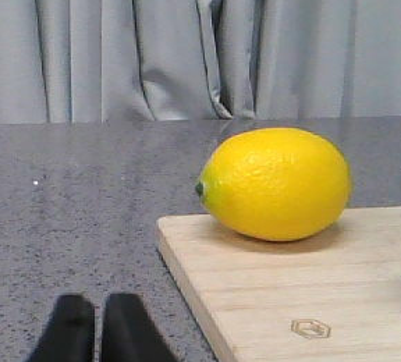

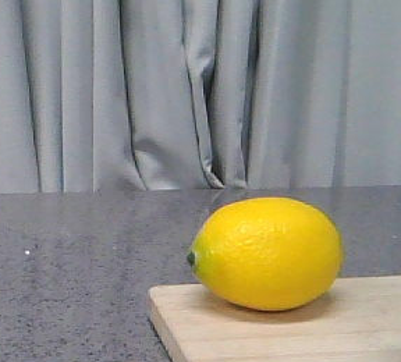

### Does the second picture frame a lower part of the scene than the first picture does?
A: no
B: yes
A: no

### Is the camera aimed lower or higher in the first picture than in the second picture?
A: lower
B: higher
A: lower

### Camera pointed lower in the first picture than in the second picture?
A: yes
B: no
A: yes

